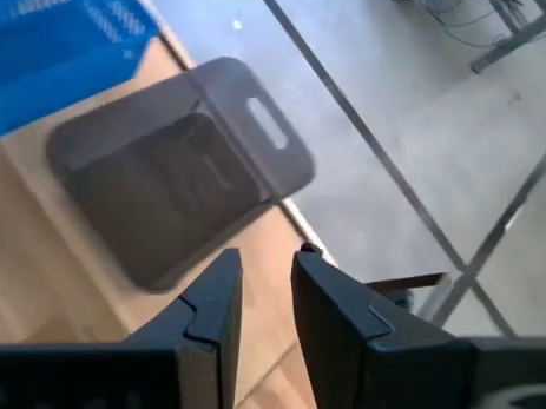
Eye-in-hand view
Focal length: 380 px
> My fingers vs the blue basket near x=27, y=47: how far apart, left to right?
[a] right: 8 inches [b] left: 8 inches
b
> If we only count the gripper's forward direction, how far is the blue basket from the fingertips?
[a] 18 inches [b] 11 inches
b
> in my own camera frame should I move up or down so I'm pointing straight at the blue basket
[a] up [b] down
a
